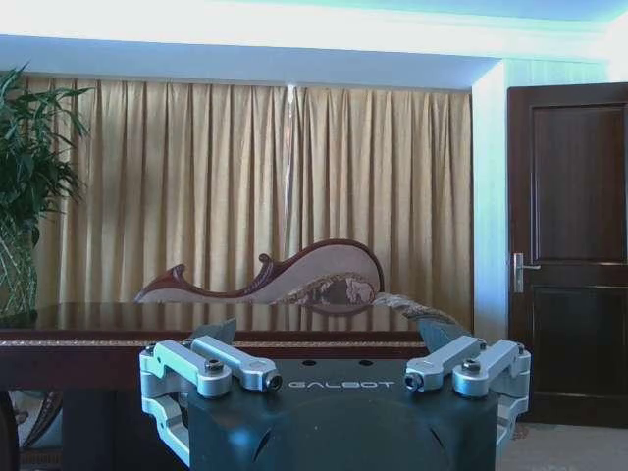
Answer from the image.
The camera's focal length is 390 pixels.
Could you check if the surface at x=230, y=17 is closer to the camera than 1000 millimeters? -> No.
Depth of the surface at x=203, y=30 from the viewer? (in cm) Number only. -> 231.1
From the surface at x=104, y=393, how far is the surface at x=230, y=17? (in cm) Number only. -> 214.6
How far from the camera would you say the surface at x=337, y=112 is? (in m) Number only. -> 3.225
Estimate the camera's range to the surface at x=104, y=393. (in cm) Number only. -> 136.5
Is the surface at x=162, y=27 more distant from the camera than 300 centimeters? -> No.
